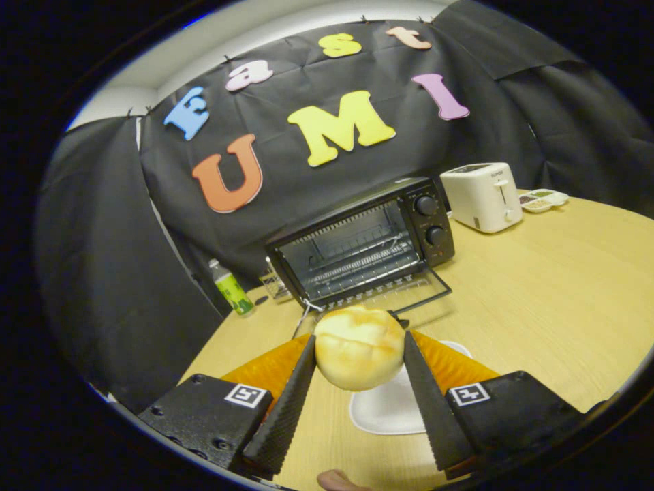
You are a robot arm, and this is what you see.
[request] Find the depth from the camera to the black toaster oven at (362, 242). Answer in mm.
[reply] Close to 605mm.
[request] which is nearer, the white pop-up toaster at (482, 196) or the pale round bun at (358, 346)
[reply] The pale round bun is the nearer one.
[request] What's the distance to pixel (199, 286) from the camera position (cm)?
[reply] Pixel (199, 286) sits about 88.3cm away.
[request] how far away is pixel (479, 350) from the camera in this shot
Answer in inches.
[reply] That's 7.1in.
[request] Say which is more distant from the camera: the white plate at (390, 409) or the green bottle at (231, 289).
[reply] Farther: the green bottle
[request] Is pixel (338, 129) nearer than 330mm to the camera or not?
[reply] No.
